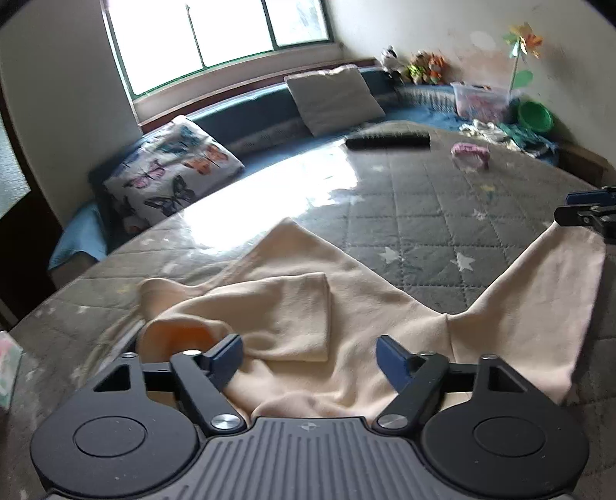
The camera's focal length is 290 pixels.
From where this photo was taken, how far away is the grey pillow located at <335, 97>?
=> Roughly 1684 mm
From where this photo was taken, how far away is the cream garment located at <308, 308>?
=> Roughly 235 mm
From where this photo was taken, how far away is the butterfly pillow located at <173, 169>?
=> Roughly 1243 mm
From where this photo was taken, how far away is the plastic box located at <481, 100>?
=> Roughly 1310 mm
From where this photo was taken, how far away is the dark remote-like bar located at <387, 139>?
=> Roughly 488 mm
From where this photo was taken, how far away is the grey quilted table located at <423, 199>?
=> Roughly 329 mm
